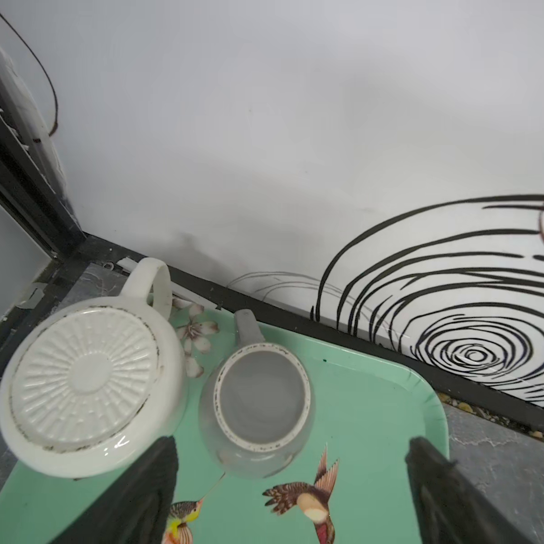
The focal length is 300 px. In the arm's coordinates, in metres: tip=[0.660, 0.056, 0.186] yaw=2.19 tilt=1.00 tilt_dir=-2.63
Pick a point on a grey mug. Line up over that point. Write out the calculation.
Grey mug: at (257, 393)
Going straight down, the gripper lands at: (268, 458)
Error right in the picture ≈ -0.005 m
Error up in the picture ≈ 0.028 m
Picture right, in the arm's axes = (cos(yaw), sin(yaw)) = (cos(2.19), sin(2.19)) = (-0.580, 0.814)
Picture up, in the arm's axes = (-sin(yaw), cos(yaw)) = (-0.814, -0.580)
Move = error right * picture right + error up * picture up = -0.005 * (-0.580, 0.814) + 0.028 * (-0.814, -0.580) = (-0.020, -0.020) m
Target = tip + move = (0.660, 0.056) + (-0.020, -0.020) = (0.640, 0.036) m
Distance to move = sqrt((-0.020)^2 + (-0.020)^2) = 0.028 m
Lined up before moving (within 0.02 m)? 0.028 >= 0.02, so no
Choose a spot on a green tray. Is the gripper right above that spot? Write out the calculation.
Green tray: at (378, 405)
Going straight down, the gripper lands at: (268, 458)
Error right in the picture ≈ 0.109 m
Error up in the picture ≈ 0.040 m
Picture right, in the arm's axes = (cos(yaw), sin(yaw)) = (cos(2.19), sin(2.19)) = (-0.580, 0.814)
Picture up, in the arm's axes = (-sin(yaw), cos(yaw)) = (-0.814, -0.580)
Move = error right * picture right + error up * picture up = 0.109 * (-0.580, 0.814) + 0.040 * (-0.814, -0.580) = (-0.096, 0.066) m
Target = tip + move = (0.660, 0.056) + (-0.096, 0.066) = (0.564, 0.122) m
Distance to move = sqrt((-0.096)^2 + 0.066^2) = 0.116 m
Lined up (within 0.02 m)? 0.116 >= 0.02, so no
